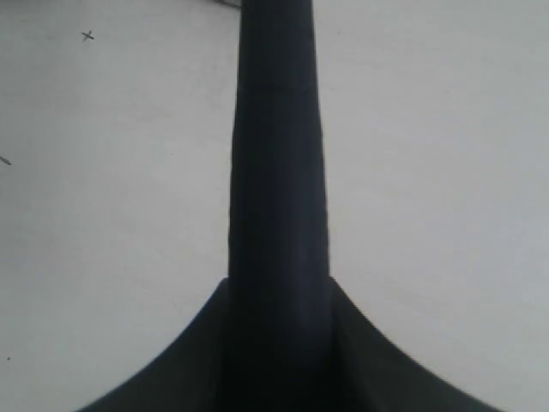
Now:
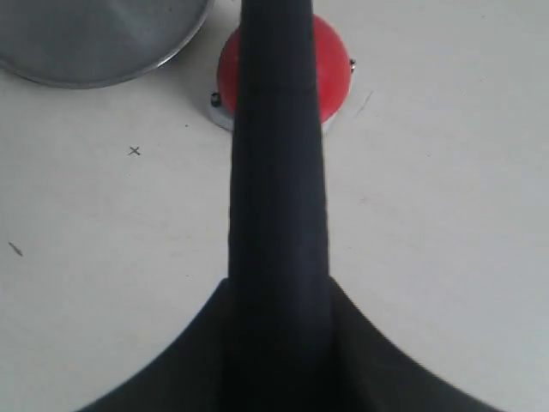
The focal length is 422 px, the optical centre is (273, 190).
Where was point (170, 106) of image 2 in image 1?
out of view
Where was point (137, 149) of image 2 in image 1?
[90, 34]
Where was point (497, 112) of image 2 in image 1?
out of view
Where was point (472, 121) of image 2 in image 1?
out of view
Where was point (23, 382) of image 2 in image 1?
[41, 277]
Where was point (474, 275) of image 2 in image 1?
[477, 93]
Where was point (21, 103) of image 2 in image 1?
out of view
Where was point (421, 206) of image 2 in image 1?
[409, 29]
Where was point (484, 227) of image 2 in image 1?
[484, 38]
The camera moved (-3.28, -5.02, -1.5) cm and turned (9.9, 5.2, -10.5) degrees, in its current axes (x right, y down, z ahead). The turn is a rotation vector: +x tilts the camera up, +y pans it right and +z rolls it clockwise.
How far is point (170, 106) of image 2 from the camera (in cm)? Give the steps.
In image 1: out of view, so can't triangulate
Depth by eye ≈ 32.1 cm
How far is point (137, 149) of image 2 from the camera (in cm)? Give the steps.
In image 1: (90, 34)
Lens distortion: small
Without the rotation = (90, 34) rotated by (-9.9, -5.2, 10.5) degrees = (79, 75)
Shift in y = 75 - 149 = -74 px
Pixels from centre = 75 - 190 = -115 px
Depth = (focal length × move down - pixels from centre × move ahead) / shift = (422 × (-5.02) - (-115) × (-1.5)) / (-74) = (-2118.44 - 172.5) / (-74) = -2290.94 / (-74) = 31.0 cm
